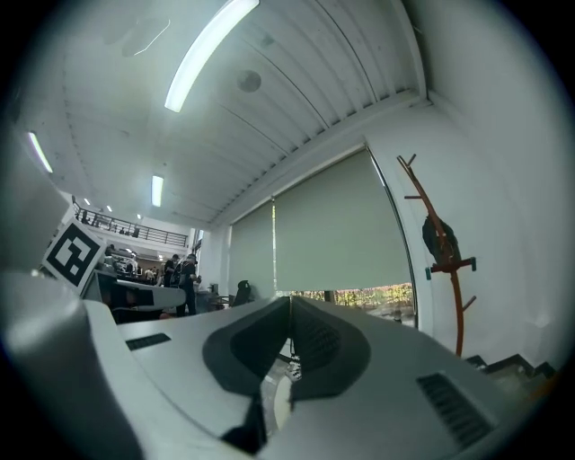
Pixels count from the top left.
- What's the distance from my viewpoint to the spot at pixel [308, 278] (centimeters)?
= 160.4
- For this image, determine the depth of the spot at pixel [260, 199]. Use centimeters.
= 255.6
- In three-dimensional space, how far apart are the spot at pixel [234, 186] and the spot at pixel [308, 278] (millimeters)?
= 2236
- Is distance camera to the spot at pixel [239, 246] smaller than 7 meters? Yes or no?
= Yes.
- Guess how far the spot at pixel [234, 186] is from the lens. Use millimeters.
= 2559
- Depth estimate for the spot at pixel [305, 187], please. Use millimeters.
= 2013
